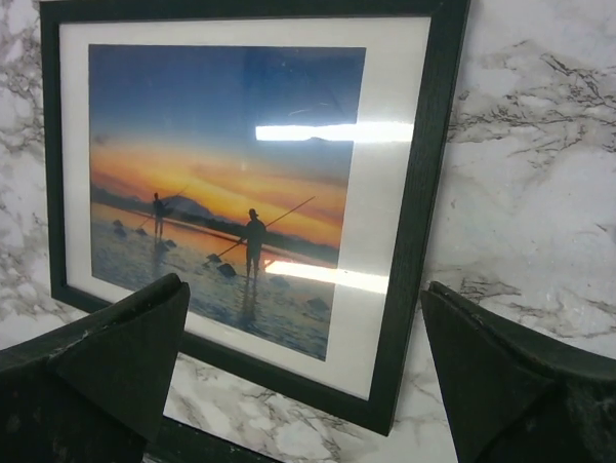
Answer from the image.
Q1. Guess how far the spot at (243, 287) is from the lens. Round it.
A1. 38 centimetres.

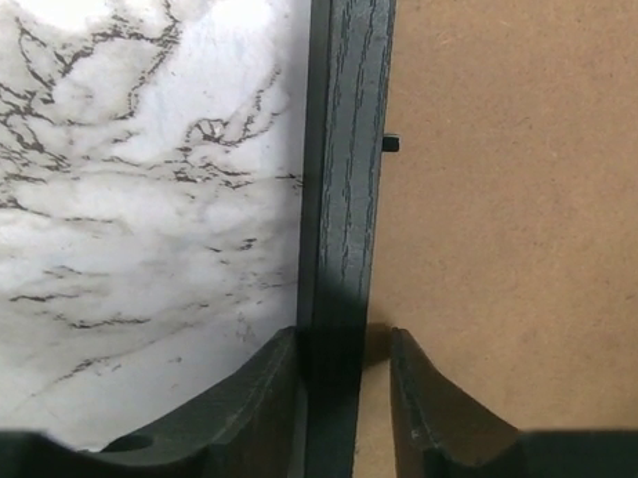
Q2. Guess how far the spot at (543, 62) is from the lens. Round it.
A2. 14 centimetres.

